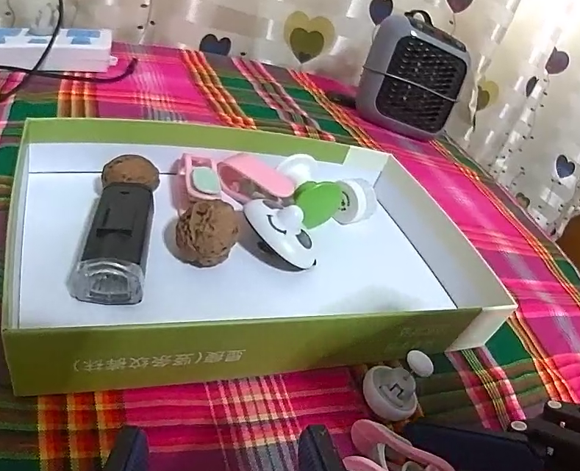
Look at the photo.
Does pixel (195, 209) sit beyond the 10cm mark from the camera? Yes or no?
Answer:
Yes
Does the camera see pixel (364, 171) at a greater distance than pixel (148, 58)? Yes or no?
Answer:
No
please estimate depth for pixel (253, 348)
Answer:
15.4cm
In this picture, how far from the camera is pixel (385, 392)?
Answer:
17.2cm
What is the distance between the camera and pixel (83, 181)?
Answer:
23.1cm
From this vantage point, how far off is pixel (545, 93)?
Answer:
83.7cm
